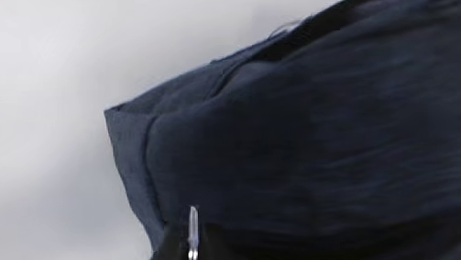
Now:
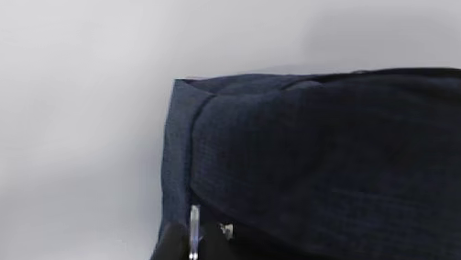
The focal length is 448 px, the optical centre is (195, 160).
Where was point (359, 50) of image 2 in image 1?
[283, 0]
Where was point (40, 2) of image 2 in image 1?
out of view
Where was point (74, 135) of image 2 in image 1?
[17, 150]
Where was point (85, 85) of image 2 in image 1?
[16, 96]
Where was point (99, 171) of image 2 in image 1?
[54, 180]
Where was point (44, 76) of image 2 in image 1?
out of view
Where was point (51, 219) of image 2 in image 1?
[15, 243]
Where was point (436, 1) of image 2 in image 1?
out of view
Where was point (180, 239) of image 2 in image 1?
on the gripper
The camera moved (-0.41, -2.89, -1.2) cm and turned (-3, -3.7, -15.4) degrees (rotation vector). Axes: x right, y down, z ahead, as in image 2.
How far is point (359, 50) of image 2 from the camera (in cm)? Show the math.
In image 1: (283, 0)
Lens distortion: small
Without the rotation = (283, 0) rotated by (3, 3.7, 15.4) degrees = (359, 5)
Shift in y = 5 - 50 = -45 px
Pixels from centre = 5 - 160 = -155 px
Depth = (focal length × move down - pixels from centre × move ahead) / shift = (448 × (-2.89) - (-155) × (-1.2)) / (-45) = (-1294.72 - 186) / (-45) = -1480.72 / (-45) = 32.9 cm
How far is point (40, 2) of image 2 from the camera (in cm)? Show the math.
In image 1: out of view, so can't triangulate
Depth by eye ≈ 26.9 cm
